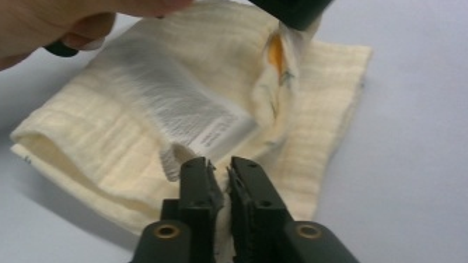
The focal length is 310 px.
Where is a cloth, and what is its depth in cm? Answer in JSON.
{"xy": [108, 171], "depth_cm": 11.4}
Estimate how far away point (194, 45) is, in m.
0.162
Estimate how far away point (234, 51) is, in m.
0.153
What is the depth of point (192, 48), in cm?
16.2
